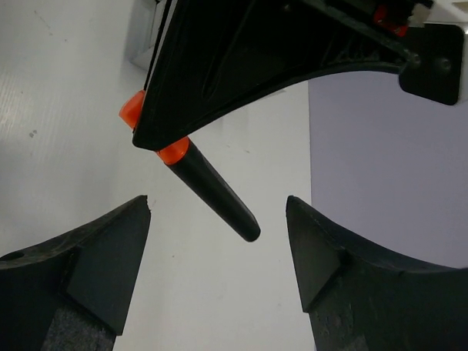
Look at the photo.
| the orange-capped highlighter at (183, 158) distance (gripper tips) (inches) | 1.1 |
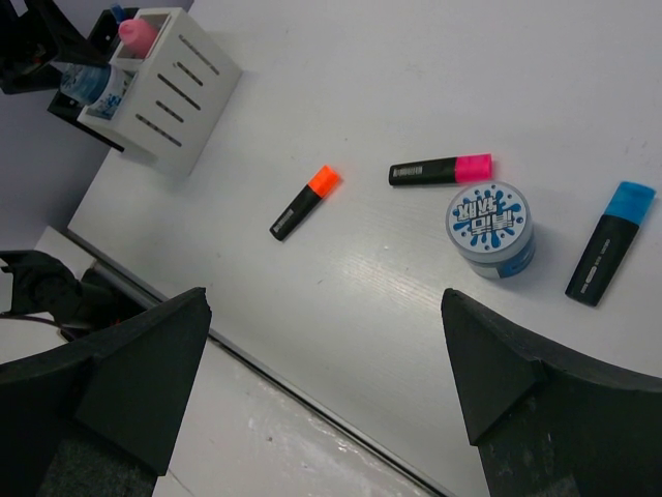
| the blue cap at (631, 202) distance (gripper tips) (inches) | 11.7 |
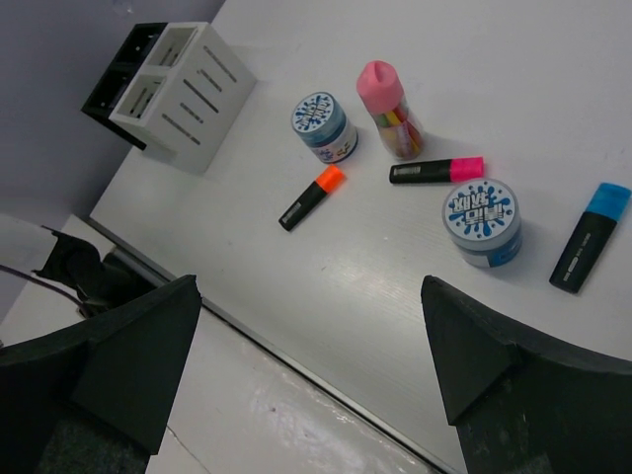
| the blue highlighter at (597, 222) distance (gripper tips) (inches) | 12.3 |
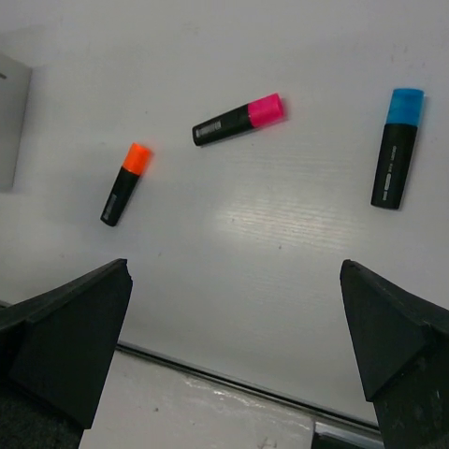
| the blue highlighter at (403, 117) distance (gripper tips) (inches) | 9.4 |
